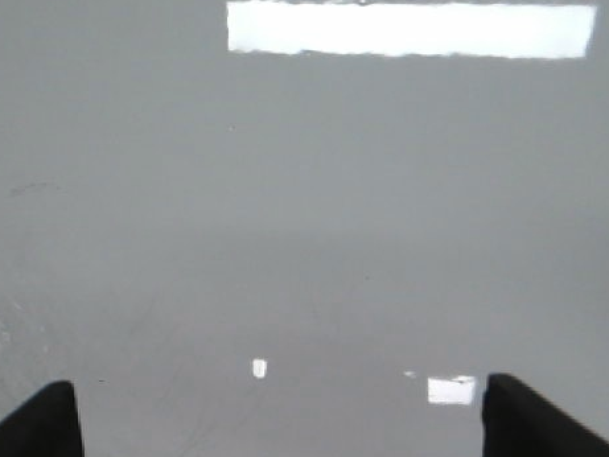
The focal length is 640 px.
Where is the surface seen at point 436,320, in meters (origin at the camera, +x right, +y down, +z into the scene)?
(0.064, 0.045, 0.315)

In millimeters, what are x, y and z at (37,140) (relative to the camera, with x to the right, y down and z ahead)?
(-140, -46, 339)

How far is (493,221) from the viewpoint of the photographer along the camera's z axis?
31.9 cm

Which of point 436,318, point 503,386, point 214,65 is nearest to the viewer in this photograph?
point 503,386

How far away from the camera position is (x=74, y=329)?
326 millimetres

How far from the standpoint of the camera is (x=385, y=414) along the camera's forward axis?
1.019 ft

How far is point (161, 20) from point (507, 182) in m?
0.195

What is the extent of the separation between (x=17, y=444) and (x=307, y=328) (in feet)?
0.761

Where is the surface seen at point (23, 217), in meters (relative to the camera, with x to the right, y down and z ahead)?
(-0.147, -0.006, 0.335)

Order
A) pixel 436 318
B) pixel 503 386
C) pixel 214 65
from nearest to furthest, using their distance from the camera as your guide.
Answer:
pixel 503 386, pixel 436 318, pixel 214 65

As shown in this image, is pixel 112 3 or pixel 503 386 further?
pixel 112 3

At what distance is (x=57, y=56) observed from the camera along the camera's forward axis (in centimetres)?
34.2

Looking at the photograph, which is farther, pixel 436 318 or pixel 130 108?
pixel 130 108

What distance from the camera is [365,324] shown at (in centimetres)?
31.7

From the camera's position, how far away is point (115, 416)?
0.319 metres

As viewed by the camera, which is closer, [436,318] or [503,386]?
[503,386]

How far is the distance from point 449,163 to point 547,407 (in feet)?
0.758

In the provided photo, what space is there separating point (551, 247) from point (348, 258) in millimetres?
97

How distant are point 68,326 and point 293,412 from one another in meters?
0.123

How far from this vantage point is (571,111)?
1.059ft

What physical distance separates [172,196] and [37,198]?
71mm

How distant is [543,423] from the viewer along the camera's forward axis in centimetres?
9.8

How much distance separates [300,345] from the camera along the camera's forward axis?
318mm
